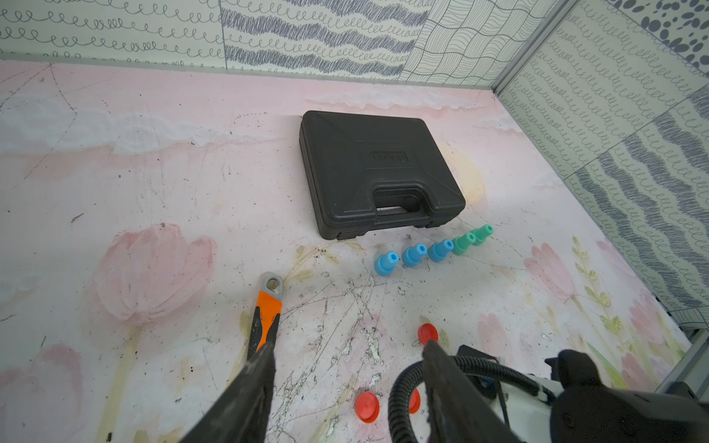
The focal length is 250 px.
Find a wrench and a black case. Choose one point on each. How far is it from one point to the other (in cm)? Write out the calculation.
Wrench: pixel (266, 307), depth ≈ 27.8 cm
Black case: pixel (380, 172), depth ≈ 36.0 cm
Difference across the image ≈ 20.6 cm
Depth difference = 36.0 − 27.8 = 8.2 cm
Total distance = √(difference across the image² + depth difference²) = √(20.6² + 8.2²) = 22.2 cm
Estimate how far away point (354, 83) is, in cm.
56.4
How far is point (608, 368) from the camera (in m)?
0.398
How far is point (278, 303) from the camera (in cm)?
28.6
